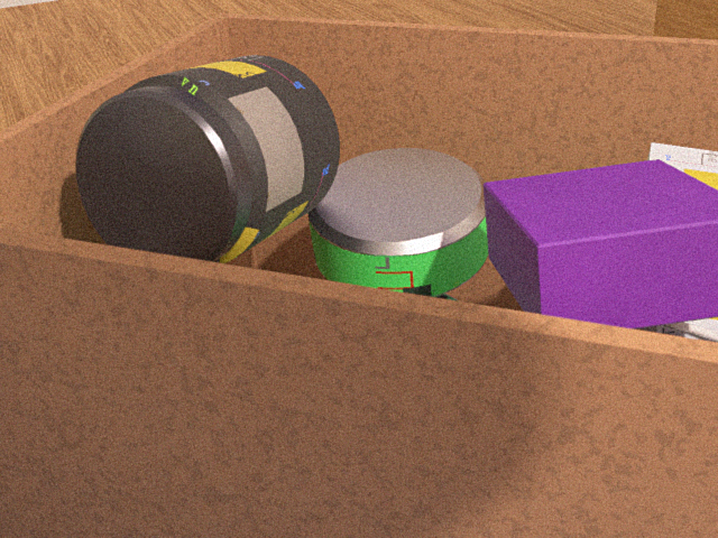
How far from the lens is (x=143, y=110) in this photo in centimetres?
32.1

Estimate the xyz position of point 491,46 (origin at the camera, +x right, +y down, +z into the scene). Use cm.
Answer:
(6.7, -11.1, 44.5)

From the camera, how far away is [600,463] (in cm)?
23.0

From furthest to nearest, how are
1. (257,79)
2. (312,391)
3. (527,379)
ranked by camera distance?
1. (257,79)
2. (312,391)
3. (527,379)

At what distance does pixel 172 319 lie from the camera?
10.26 inches

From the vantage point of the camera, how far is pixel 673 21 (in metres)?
2.556

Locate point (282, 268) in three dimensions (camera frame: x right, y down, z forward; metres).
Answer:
(-0.049, 0.000, 0.565)

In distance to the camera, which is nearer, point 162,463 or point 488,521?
point 488,521

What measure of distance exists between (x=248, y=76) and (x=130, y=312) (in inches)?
5.09

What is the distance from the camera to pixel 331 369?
248 millimetres

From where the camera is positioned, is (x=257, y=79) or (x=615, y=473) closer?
(x=615, y=473)

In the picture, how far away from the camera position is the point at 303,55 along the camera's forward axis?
485mm

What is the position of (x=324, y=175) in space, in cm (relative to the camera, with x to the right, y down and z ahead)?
(-1.5, -4.1, 38.5)

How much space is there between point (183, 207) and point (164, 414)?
0.269ft

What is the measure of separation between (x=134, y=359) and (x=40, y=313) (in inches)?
1.34

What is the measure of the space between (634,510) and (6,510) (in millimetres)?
240

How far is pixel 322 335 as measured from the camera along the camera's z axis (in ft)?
0.796

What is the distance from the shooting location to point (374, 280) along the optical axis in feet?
1.285

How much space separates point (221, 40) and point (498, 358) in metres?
0.322

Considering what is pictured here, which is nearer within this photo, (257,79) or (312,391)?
(312,391)

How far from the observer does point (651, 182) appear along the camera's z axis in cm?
31.7

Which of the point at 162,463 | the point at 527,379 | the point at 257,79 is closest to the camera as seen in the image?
the point at 527,379

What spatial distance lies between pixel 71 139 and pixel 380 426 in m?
0.210
